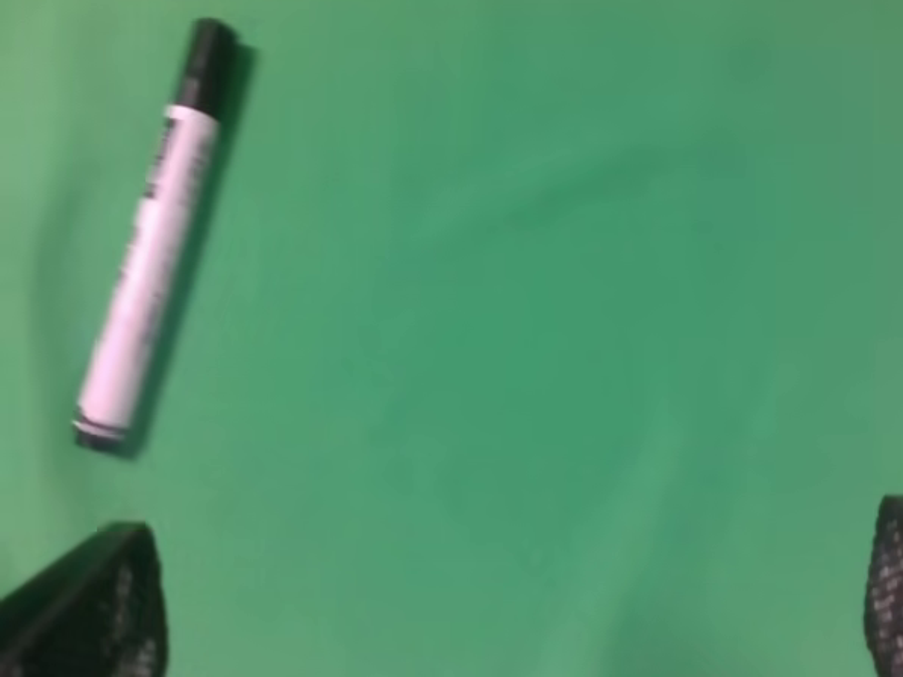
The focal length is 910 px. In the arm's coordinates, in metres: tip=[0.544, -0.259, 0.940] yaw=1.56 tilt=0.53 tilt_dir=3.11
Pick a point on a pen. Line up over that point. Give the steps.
Pen: pixel (155, 238)
Where the gripper would land: (487, 490)
Offset right in the image ≈ -0.109 m
Offset up in the image ≈ 0.083 m
Image right, in the arm's axes = (cos(yaw), sin(yaw)) = (cos(1.56), sin(1.56)) = (0.011, 1.000)
Image up, in the arm's axes = (-sin(yaw), cos(yaw)) = (-1.000, 0.011)
Move = offset right × image right + offset up × image up = -0.109 × (0.011, 1.000) + 0.083 × (-1.000, 0.011) = (-0.084, -0.108) m
New position = tip + move = (0.544, -0.259) + (-0.084, -0.108) = (0.460, -0.367) m
Distance to move = √((-0.084)² + (-0.108)²) = 0.137 m
Lined up before moving (within 0.02 m)? 0.137 ≥ 0.02, so no
